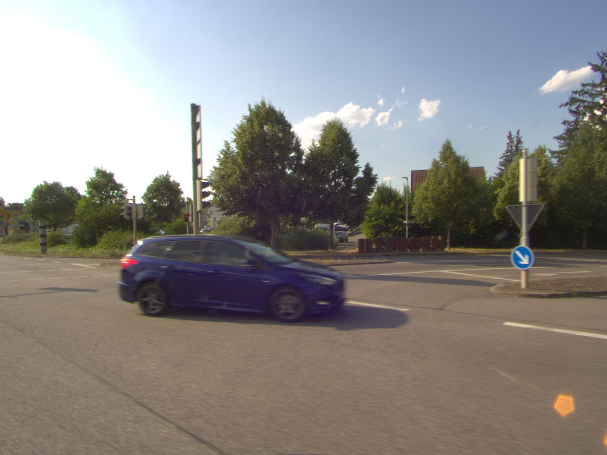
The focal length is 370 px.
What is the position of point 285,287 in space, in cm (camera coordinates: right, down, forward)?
(-31, 97, 628)

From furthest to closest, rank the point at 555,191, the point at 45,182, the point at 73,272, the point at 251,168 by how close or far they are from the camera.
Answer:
the point at 45,182, the point at 555,191, the point at 251,168, the point at 73,272

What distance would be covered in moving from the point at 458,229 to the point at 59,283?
31.5 meters

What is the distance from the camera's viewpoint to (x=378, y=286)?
35.3ft

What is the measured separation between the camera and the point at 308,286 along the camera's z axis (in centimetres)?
631

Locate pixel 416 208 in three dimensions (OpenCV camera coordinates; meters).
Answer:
(9.03, -1.44, 29.98)

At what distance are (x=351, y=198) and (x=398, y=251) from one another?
4857 mm

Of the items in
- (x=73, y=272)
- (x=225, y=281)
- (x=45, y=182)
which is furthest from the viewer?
(x=45, y=182)

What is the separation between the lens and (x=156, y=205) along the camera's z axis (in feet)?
146

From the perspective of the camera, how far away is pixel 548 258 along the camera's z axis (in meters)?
25.6

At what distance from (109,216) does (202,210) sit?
69.1ft

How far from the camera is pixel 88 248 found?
29.7 m

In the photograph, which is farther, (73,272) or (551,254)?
(551,254)

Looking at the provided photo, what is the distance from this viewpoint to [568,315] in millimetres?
6856

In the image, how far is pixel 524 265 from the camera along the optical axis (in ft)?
32.2

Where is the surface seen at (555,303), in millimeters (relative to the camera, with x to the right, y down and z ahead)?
(5590, 1619, 8309)

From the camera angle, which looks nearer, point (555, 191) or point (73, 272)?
point (73, 272)

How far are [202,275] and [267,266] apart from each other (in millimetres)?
1187

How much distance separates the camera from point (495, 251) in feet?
102

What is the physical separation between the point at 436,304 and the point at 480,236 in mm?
28818

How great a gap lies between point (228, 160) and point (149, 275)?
18700mm

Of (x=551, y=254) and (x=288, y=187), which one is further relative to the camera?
(x=551, y=254)

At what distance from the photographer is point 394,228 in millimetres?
35783
